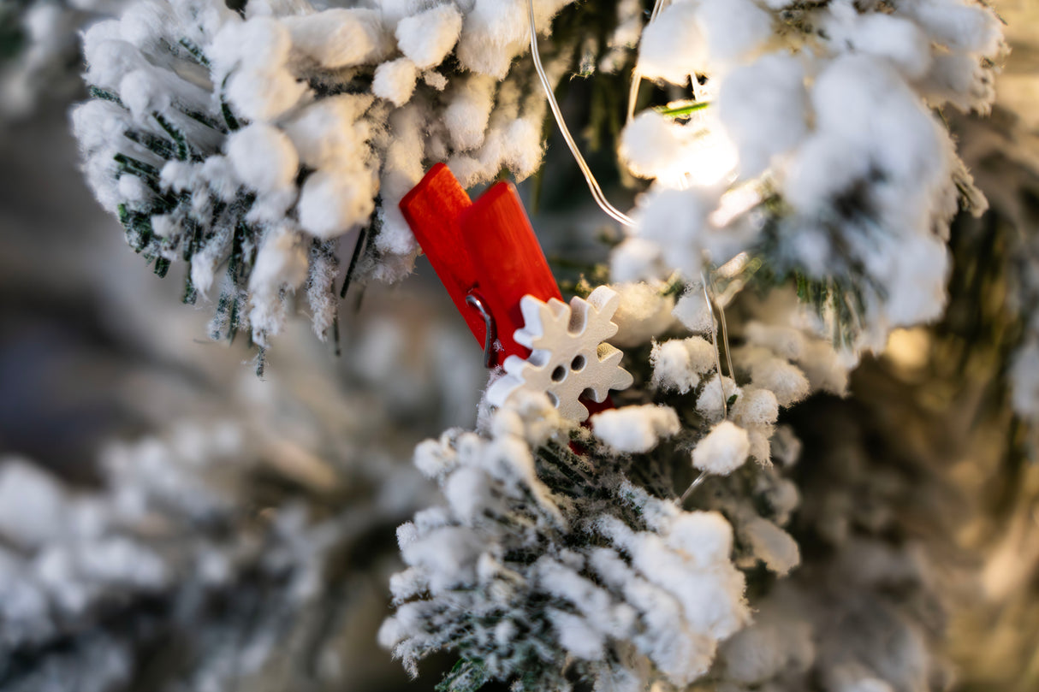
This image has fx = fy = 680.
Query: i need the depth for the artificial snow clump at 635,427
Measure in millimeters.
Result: 85 mm.
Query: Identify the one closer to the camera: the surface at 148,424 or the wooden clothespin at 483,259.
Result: The wooden clothespin at 483,259.
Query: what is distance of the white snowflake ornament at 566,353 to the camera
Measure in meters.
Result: 0.097 m.
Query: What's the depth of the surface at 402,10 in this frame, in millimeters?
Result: 95 mm.
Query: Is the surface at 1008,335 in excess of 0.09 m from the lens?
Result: Yes.
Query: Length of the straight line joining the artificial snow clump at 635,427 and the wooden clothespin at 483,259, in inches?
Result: 1.2 in.
